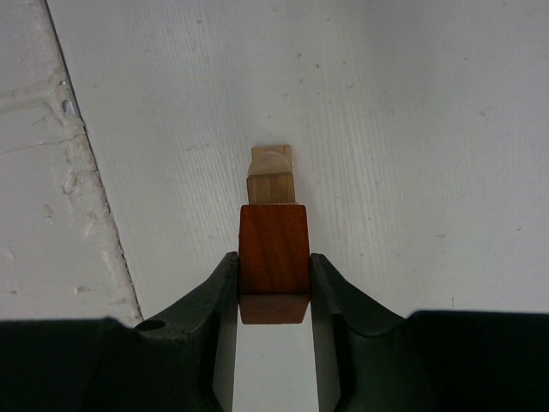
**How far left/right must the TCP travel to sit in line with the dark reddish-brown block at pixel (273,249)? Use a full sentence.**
Relative to the jaws, the side-to-side position of the dark reddish-brown block at pixel (273,249) is 0.2 centimeters to the left.

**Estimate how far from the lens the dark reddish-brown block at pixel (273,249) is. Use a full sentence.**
Seen from the camera, the dark reddish-brown block at pixel (273,249) lies at a depth of 13.5 centimeters.

